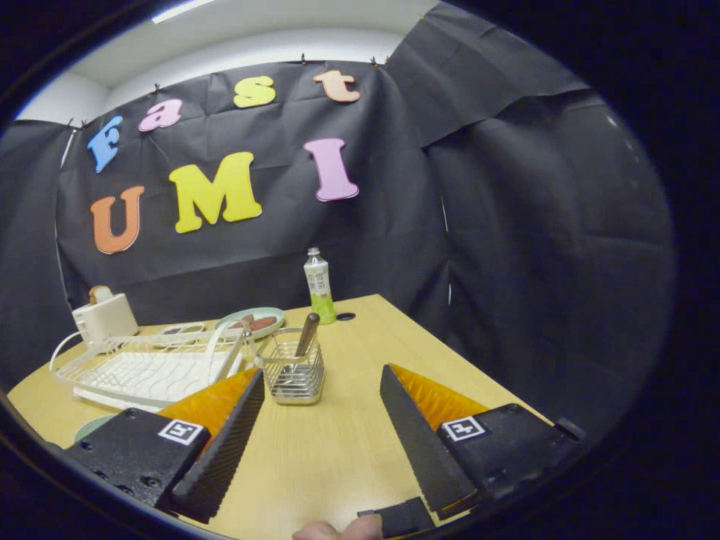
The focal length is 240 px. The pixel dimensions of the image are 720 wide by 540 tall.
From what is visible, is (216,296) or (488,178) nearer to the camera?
(488,178)

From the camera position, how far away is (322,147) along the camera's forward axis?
83.7 centimetres

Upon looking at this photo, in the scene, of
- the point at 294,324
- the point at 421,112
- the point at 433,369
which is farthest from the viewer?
the point at 421,112

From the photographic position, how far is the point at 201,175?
0.72 m

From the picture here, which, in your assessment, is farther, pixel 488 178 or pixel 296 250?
pixel 296 250

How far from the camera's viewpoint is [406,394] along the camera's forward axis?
0.11 metres

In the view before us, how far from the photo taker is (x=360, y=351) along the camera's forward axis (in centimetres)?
41.9

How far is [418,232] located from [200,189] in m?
0.88

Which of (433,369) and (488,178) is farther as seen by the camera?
(488,178)

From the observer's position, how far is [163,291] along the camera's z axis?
709 millimetres

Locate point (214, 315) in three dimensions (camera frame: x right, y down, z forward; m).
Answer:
(-0.545, 0.199, 0.784)

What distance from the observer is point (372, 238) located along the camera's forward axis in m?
0.92

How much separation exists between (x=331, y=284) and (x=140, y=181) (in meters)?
0.98

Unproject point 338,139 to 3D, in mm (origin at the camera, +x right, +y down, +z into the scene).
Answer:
(-64, -613, 848)

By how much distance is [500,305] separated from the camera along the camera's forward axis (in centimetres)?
71.8

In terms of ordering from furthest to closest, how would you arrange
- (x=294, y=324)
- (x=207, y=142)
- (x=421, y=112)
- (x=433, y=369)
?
(x=421, y=112)
(x=207, y=142)
(x=294, y=324)
(x=433, y=369)

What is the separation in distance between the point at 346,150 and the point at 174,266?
0.86 metres

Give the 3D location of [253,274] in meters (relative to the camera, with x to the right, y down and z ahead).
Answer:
(-0.383, 0.016, 0.819)

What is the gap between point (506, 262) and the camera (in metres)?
0.67

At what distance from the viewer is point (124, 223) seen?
618 mm

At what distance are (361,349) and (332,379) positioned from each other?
0.10 meters

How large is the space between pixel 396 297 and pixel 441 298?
8.43 inches

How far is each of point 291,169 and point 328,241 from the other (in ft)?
1.17
